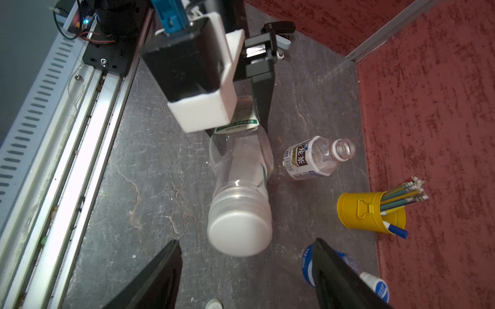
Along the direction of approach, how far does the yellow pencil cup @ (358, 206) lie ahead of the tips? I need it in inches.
Still 11 in.
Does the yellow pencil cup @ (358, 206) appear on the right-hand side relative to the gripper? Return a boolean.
true
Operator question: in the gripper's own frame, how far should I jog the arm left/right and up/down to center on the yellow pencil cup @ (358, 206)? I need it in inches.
Move the gripper 11 in right and 9 in down.
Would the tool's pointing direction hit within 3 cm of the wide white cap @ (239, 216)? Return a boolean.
true
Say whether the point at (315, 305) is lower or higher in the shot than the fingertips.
In the shot, the point at (315, 305) appears lower than the fingertips.
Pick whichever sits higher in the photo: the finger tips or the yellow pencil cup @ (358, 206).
In the photo, the yellow pencil cup @ (358, 206) appears higher than the finger tips.
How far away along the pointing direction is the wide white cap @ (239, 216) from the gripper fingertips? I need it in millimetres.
Still 9 mm.
